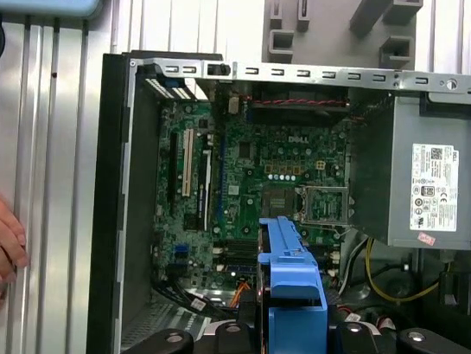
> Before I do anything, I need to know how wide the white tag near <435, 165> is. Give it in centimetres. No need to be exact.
Roughly 4cm
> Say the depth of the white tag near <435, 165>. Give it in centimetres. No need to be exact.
Roughly 31cm
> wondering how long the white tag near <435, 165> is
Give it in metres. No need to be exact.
Roughly 0.08m
